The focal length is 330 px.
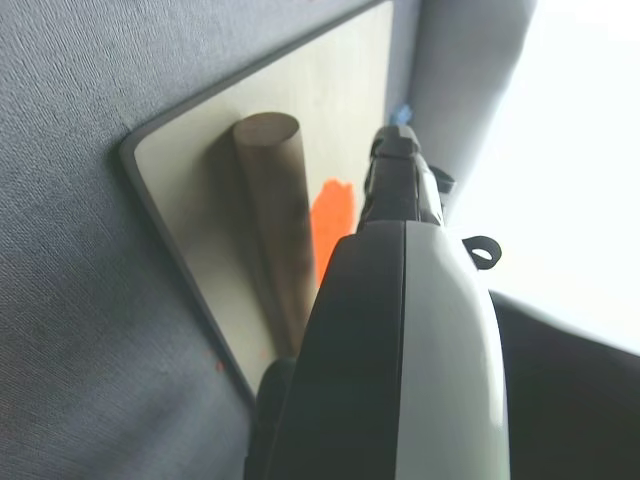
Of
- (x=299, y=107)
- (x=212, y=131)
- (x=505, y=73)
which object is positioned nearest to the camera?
(x=212, y=131)

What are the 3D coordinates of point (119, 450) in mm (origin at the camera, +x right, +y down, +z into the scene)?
(-98, 86, 142)

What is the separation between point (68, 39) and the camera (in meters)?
0.080

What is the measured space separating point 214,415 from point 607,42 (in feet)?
1.407

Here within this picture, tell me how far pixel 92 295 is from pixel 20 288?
21 mm

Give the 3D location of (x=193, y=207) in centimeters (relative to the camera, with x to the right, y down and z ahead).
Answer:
(-5.8, -1.9, 12.9)

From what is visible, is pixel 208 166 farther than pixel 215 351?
No

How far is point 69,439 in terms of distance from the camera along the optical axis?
118 mm

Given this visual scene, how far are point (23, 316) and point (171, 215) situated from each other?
0.051m

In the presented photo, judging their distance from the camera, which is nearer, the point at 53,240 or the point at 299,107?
the point at 53,240

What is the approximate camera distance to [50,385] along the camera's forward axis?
0.345ft

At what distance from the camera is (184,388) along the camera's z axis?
17.0 centimetres

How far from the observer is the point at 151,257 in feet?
0.410

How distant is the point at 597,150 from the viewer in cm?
33.6

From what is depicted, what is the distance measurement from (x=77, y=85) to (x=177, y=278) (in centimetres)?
7.8

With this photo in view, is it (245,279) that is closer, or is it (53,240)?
(53,240)

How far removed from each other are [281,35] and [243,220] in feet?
0.286

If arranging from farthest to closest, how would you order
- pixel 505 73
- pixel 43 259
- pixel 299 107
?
pixel 505 73 > pixel 299 107 > pixel 43 259

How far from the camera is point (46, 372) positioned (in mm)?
103

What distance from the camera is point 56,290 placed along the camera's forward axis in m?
0.098

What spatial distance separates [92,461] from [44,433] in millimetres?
33

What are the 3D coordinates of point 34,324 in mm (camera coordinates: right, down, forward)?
(-90, 20, 95)

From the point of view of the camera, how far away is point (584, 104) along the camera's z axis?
0.313 meters
